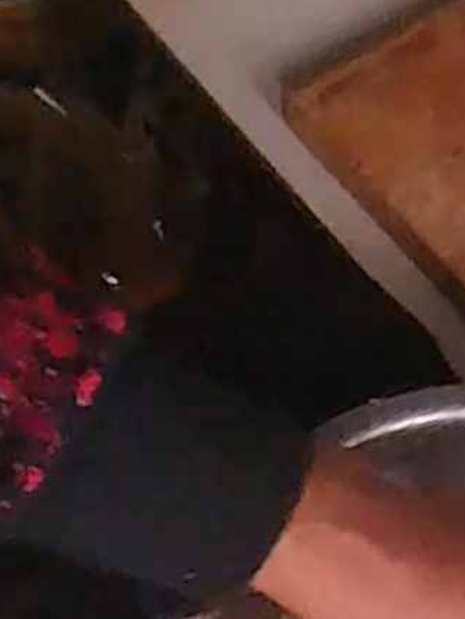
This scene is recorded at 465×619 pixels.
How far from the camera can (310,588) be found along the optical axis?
0.269 m

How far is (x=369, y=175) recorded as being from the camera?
434 millimetres

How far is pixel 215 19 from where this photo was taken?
510 mm

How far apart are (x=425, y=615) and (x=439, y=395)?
3.71 inches

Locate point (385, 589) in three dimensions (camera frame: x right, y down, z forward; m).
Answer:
(0.042, 0.076, 0.269)

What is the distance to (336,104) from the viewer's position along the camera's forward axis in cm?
45.3

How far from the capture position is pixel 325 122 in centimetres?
44.9

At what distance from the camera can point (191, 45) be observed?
50.8 centimetres

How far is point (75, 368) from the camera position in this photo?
25.6 cm

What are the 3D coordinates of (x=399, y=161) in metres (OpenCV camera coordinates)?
(0.075, -0.066, 0.433)

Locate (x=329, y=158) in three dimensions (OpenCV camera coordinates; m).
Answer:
(0.044, -0.069, 0.442)

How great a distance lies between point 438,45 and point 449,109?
4.2cm

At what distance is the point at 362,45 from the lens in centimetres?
47.7

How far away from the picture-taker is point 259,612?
37.2cm
